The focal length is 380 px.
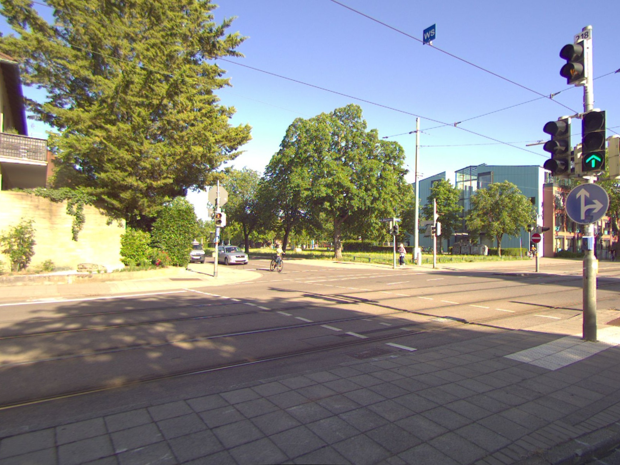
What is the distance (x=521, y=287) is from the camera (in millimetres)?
13068

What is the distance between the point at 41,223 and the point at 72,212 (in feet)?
3.77

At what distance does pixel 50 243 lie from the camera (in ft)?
49.8

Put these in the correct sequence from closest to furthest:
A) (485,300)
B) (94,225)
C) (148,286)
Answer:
(485,300)
(148,286)
(94,225)

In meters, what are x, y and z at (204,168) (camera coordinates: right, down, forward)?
(-5.09, -2.98, 18.38)

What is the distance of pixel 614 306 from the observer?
925 centimetres

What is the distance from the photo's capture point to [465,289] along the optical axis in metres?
12.1

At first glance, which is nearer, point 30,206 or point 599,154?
point 30,206

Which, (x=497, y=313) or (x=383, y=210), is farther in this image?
(x=383, y=210)

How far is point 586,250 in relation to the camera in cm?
6610

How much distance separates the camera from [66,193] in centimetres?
1538

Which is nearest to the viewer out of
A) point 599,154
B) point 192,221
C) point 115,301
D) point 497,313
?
point 497,313

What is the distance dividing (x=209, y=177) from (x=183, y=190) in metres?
3.07

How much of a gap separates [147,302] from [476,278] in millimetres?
13412

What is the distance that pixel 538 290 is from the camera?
12.5 m

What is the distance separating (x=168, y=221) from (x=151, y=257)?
71.1 inches

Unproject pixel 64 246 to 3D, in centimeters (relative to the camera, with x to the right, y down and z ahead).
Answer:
(-1004, 54, 1542)

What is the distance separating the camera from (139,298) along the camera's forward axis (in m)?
9.42

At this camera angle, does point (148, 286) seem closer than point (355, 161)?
Yes

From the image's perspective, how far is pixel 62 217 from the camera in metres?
15.4

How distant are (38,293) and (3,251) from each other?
5.08 m

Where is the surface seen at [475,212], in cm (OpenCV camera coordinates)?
(2095, -241, 4876)

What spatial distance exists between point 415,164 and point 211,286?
23.6 m
